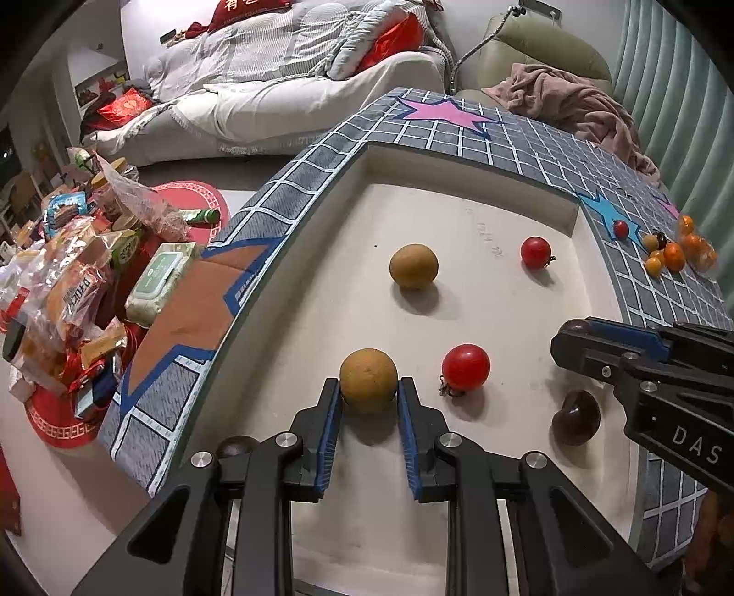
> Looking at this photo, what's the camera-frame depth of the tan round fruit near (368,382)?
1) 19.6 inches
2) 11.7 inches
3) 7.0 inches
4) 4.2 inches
4
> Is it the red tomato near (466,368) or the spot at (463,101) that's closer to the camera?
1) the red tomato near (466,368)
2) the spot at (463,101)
1
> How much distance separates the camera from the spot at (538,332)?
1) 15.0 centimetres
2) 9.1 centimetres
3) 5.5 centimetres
1
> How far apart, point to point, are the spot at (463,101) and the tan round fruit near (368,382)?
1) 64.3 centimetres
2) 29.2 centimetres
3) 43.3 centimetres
1
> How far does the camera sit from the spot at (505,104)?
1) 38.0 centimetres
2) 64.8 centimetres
2
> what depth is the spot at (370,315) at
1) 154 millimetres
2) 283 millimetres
1
